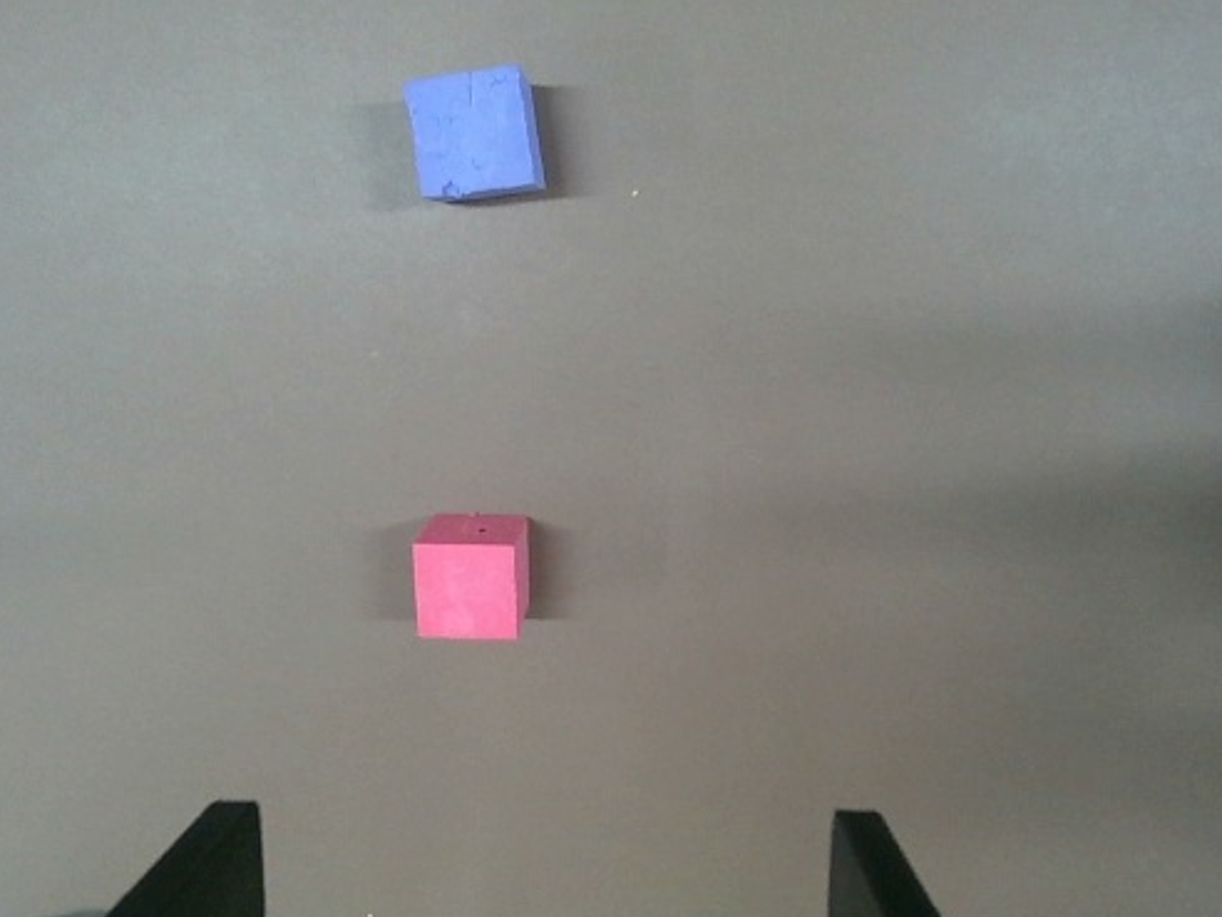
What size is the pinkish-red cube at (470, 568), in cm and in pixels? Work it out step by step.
Physical size: about 7.5 cm
Opposite edges: (470, 515), (470, 637)
Size in pixels = 637 - 515 = 122 px
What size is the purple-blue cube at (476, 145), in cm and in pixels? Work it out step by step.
Physical size: about 6.1 cm
Opposite edges: (466, 73), (483, 196)
Size in pixels = sqrt((483 - 466)^2 + (196 - 73)^2) = 124 px
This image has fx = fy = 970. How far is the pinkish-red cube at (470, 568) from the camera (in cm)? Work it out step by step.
Distance = focal length * physical size / size in pixels = 970 * 7.5 / 122 = 59.6 cm
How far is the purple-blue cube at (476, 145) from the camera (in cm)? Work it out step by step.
Distance = focal length * physical size / size in pixels = 970 * 6.1 / 124 = 47.7 cm
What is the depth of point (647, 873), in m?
0.675
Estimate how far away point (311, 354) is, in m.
0.588
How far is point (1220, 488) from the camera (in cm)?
59.0
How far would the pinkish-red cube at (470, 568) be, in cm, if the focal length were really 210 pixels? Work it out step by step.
Distance = focal length * physical size / size in pixels = 210 * 7.5 / 122 = 12.9 cm
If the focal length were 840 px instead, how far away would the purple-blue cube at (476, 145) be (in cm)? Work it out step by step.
Distance = focal length * physical size / size in pixels = 840 * 6.1 / 124 = 41.3 cm
